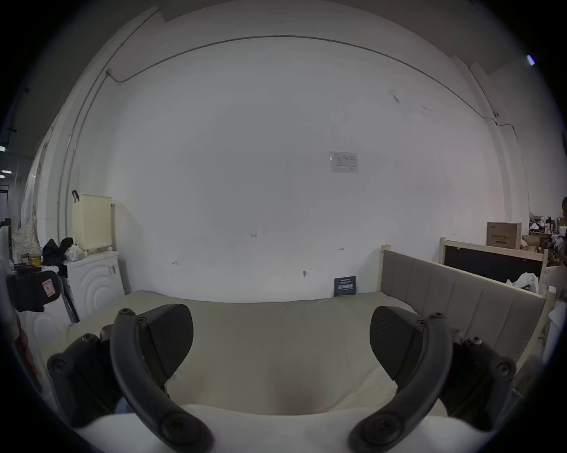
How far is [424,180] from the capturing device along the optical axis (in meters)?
1.13

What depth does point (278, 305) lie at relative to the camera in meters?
1.05

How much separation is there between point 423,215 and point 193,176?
1.90 m

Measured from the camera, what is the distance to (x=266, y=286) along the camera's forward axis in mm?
1120

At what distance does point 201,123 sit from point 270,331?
60.08 inches

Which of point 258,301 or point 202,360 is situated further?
point 258,301

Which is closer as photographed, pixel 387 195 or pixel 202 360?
pixel 202 360

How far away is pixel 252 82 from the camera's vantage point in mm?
1078

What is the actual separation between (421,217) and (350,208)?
28.61 inches

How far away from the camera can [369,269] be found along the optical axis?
1.15 m

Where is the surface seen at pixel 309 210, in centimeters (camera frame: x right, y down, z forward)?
(17.5, -11.4, 112.2)

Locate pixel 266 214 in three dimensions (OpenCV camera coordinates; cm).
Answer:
(-11.5, -8.1, 111.2)

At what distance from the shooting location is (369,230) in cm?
114.0

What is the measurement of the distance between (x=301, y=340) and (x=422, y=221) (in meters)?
1.35

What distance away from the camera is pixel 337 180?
3.683 ft

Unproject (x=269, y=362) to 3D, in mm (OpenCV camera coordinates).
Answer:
(-56, 527, 513)

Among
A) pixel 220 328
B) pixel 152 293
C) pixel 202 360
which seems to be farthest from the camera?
pixel 152 293

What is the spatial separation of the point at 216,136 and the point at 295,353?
4.713 ft

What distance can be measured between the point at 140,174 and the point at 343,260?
183.3 cm

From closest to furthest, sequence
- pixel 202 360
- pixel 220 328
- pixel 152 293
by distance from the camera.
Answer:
1. pixel 202 360
2. pixel 220 328
3. pixel 152 293

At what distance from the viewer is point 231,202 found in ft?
3.62

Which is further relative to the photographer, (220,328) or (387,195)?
(387,195)

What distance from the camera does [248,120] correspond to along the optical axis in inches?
42.91
